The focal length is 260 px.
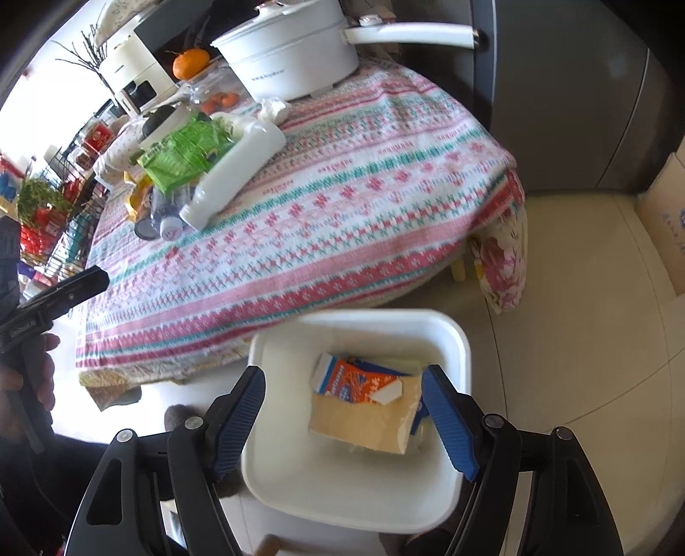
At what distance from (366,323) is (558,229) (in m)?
0.571

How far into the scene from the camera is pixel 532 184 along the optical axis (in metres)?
0.449

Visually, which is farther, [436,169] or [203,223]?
[203,223]

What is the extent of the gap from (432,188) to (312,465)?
0.373 m

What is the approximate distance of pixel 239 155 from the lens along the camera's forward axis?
0.883 feet

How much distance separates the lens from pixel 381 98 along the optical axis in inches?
11.41

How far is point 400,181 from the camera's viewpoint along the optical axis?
23.1cm

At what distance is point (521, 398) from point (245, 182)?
58.1 cm

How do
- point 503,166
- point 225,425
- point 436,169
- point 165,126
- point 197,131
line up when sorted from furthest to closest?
1. point 165,126
2. point 197,131
3. point 436,169
4. point 503,166
5. point 225,425

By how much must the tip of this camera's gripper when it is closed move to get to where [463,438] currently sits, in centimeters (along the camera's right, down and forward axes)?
(3.7, 0.7, -6.0)

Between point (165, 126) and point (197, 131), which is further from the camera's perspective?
point (165, 126)

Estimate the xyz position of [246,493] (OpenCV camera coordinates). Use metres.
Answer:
(-0.227, 0.448, 0.461)

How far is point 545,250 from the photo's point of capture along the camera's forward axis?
1.515 feet

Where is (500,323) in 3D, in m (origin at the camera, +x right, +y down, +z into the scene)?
(0.306, 0.044, 0.451)

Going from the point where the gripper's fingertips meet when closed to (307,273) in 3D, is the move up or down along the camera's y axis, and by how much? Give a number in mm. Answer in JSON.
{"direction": "up", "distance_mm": 60}

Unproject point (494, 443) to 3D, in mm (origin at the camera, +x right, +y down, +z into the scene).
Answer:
(46, 44, 63)

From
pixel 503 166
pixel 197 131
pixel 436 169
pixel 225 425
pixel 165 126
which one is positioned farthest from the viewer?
pixel 165 126

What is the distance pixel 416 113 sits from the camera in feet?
0.864

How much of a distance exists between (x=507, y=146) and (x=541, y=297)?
1.015 ft

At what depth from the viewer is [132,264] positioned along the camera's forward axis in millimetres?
326

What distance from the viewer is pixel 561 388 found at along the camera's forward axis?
0.373 m

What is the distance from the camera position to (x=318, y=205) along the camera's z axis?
251 millimetres

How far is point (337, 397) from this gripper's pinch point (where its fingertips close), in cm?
29.6

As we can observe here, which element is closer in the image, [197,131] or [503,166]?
[503,166]

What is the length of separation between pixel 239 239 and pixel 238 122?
0.202 m

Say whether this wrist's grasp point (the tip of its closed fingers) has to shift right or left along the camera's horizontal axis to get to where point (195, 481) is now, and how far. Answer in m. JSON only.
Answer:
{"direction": "left", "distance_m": 0.040}

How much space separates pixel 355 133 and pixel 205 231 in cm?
22.4
